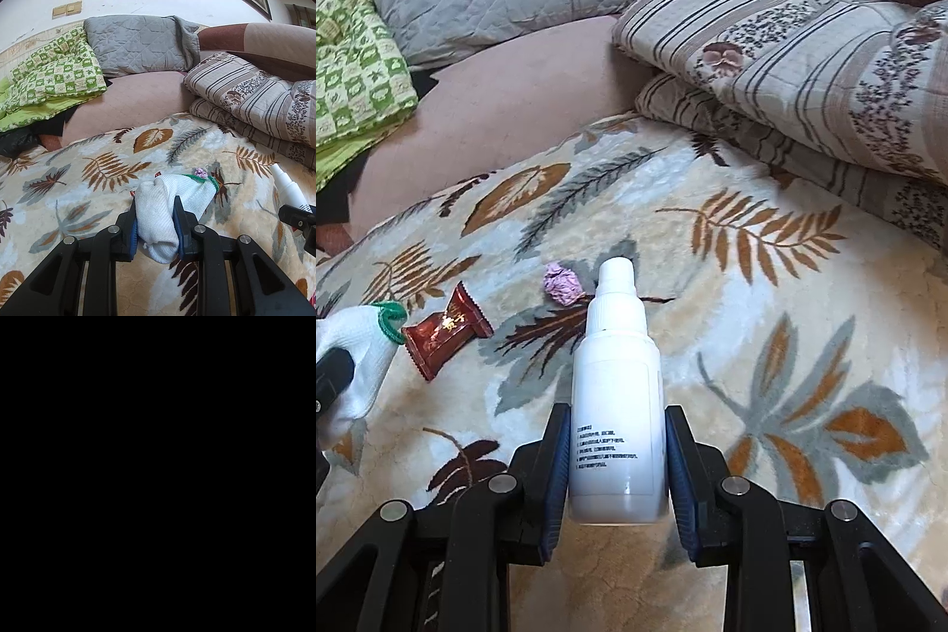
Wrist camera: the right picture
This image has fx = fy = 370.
The true width of the white spray bottle @ x=616, y=415 is 1 inch.
The range from the camera to the red wrapper @ x=445, y=331 is 10 inches.
The straight-line distance between the white spray bottle @ x=616, y=415 and the leaf blanket @ x=800, y=325 is 7 inches.
